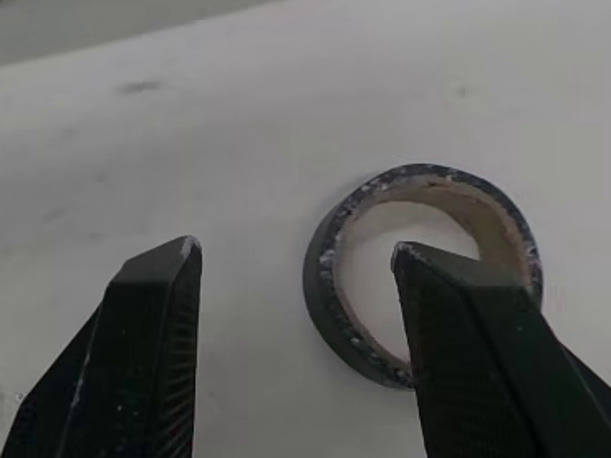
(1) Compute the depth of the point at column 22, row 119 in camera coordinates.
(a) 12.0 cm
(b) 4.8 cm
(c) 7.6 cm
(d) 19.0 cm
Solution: a
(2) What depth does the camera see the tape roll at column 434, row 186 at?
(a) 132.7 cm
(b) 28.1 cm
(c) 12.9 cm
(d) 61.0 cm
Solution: c
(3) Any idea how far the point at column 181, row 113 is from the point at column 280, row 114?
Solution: 2.0 cm
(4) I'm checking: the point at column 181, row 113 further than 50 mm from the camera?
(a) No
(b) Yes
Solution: b
